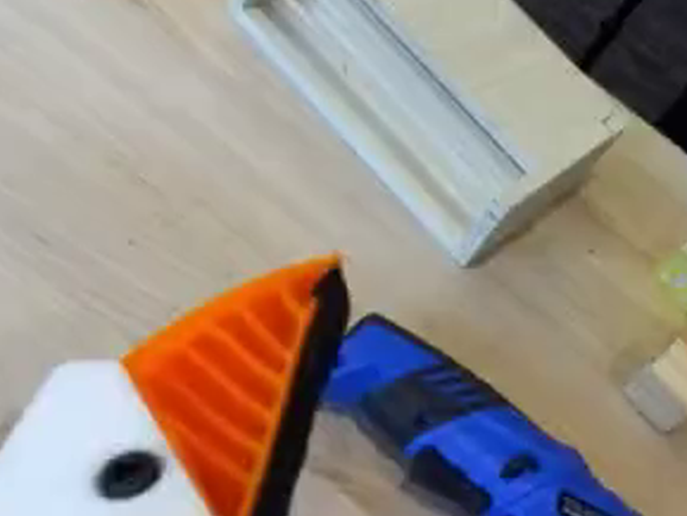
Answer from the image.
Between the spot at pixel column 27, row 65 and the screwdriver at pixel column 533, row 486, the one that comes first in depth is the screwdriver at pixel column 533, row 486.
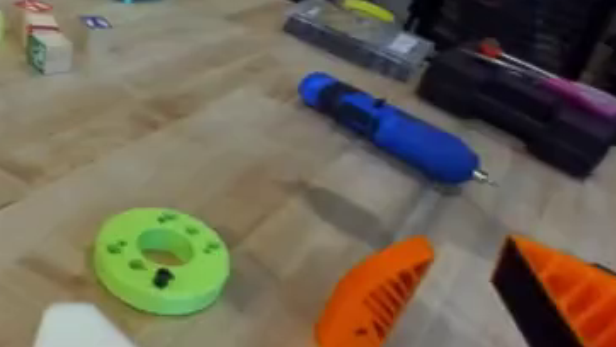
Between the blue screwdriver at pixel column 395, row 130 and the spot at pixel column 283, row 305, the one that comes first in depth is the spot at pixel column 283, row 305.
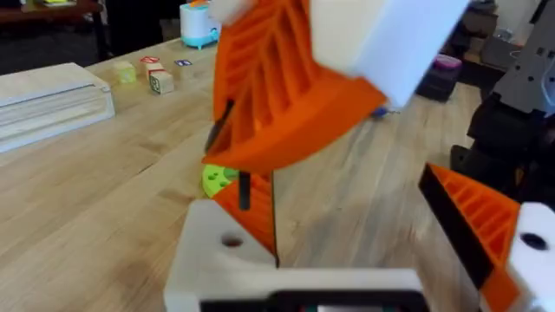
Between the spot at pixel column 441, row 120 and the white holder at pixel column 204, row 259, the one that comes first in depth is the white holder at pixel column 204, row 259.
